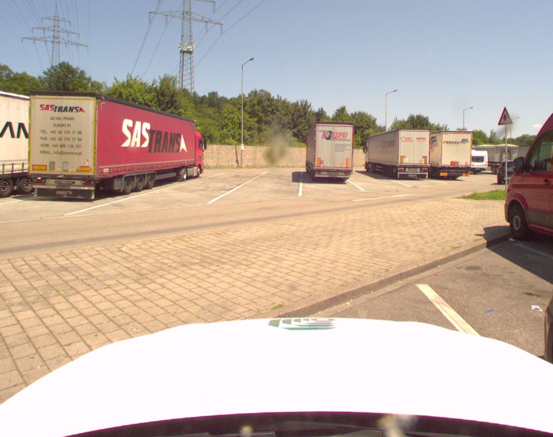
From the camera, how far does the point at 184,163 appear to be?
26140mm

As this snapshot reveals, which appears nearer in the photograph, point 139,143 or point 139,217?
point 139,217

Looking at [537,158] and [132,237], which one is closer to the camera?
[537,158]

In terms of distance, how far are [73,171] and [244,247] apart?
11.3 meters

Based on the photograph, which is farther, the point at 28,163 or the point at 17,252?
the point at 28,163

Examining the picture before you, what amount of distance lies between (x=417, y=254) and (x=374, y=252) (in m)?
0.66

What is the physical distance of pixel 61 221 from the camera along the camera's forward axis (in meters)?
11.3

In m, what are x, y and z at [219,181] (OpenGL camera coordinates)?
(-3.70, 2.50, -27.20)

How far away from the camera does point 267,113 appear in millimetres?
56045

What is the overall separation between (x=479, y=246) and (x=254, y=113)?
49.9 metres

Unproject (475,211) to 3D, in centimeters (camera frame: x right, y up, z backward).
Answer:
(564, 21, -1138)

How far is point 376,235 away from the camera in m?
7.88

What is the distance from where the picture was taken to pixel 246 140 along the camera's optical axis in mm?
52218

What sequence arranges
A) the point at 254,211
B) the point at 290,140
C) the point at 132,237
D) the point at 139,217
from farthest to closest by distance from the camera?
the point at 290,140 → the point at 254,211 → the point at 139,217 → the point at 132,237

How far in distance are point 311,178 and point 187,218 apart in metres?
21.0

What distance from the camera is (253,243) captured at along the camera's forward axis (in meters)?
7.19

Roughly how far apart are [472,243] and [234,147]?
42.8 metres

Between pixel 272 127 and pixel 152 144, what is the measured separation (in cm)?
3693

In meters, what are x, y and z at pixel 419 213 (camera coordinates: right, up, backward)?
(3.91, 0.16, -11.03)

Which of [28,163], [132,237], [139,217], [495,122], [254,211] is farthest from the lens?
[28,163]

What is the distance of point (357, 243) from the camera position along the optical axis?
7236 millimetres

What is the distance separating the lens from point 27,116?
1486 cm

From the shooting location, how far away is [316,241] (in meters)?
7.38
